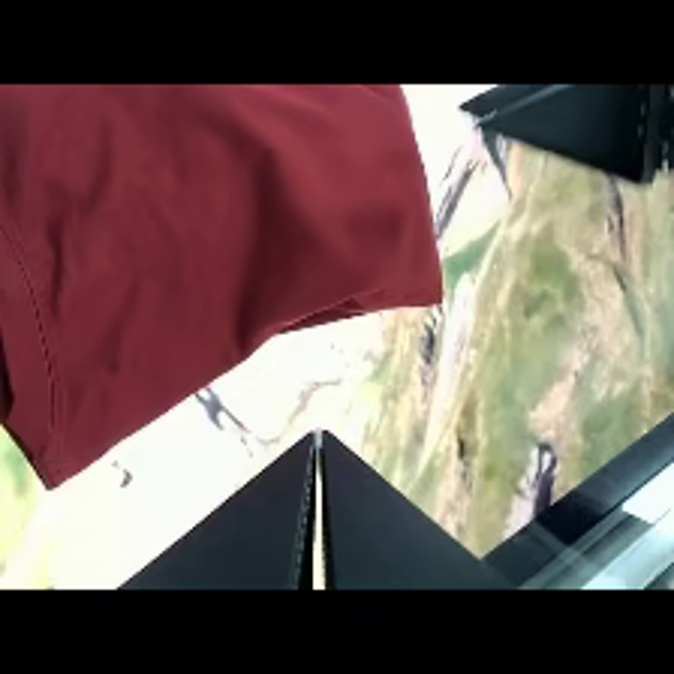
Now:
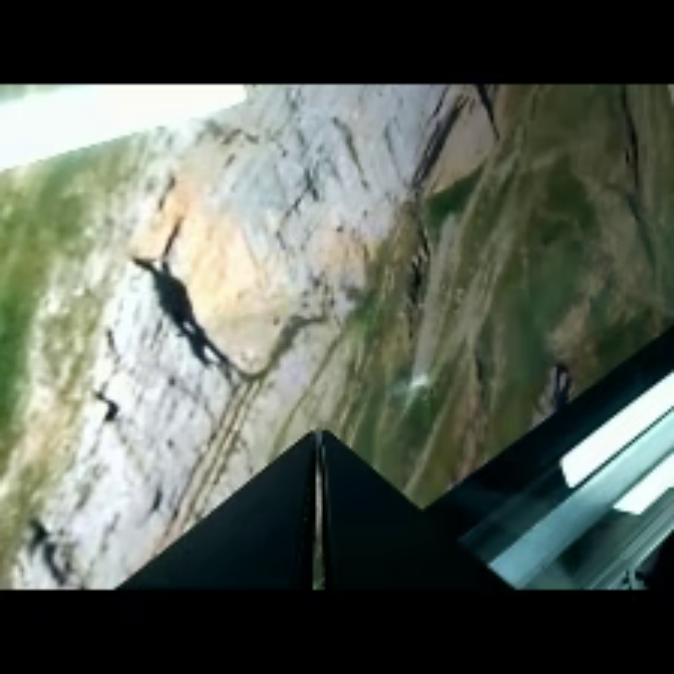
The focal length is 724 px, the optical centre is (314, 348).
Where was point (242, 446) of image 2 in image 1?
hidden
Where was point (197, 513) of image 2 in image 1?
hidden
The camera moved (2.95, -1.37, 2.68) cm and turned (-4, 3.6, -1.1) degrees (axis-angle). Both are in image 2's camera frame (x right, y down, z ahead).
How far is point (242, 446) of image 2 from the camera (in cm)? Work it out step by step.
Same point in image 1: hidden, so can't triangulate
Depth by eye ≈ 47.5 cm
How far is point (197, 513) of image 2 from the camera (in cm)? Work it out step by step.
Same point in image 1: hidden, so can't triangulate
Depth by eye ≈ 46.3 cm
